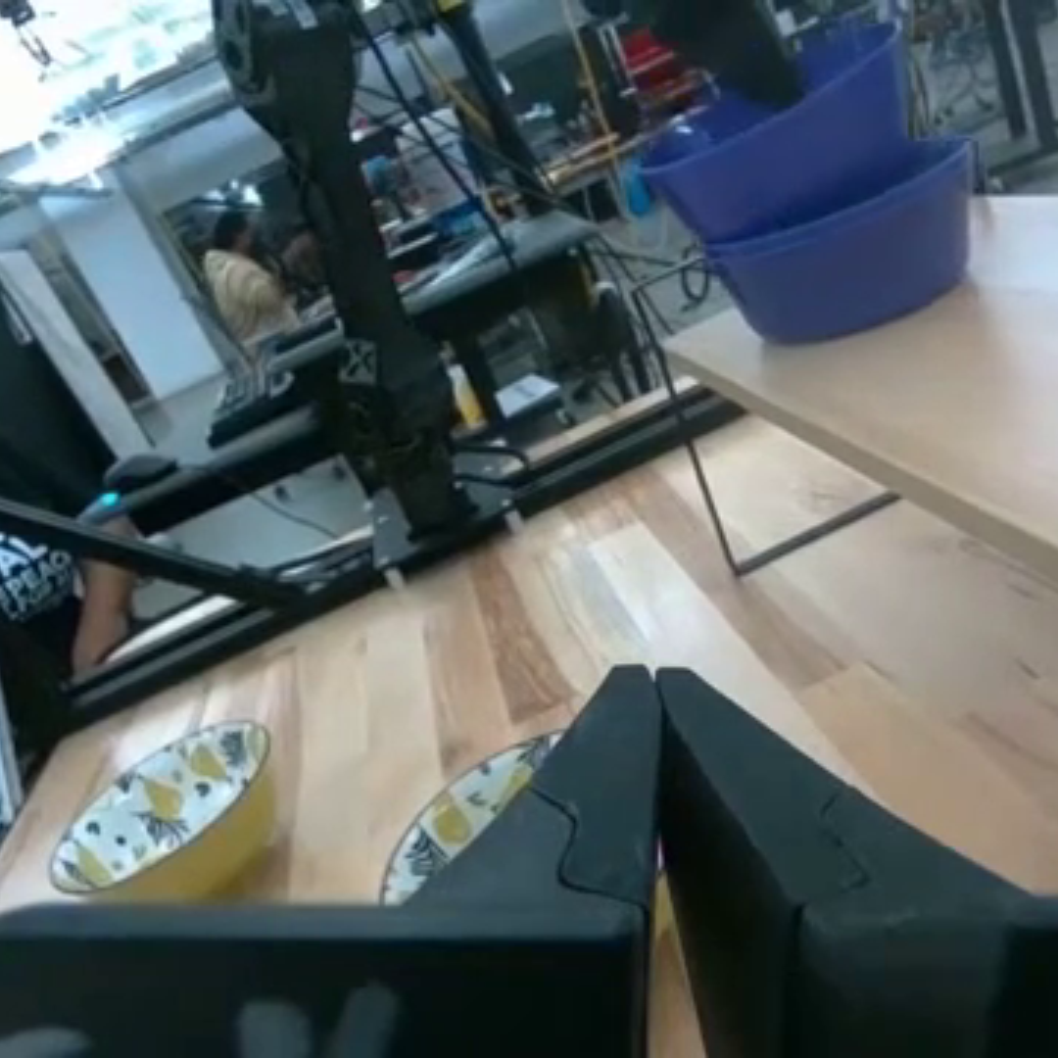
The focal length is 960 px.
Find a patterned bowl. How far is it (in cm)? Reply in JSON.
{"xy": [186, 797], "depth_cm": 53.0}
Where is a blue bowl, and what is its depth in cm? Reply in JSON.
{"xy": [753, 166], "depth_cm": 38.0}
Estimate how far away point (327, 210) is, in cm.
64.8
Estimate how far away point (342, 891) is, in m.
0.451
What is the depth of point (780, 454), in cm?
69.1
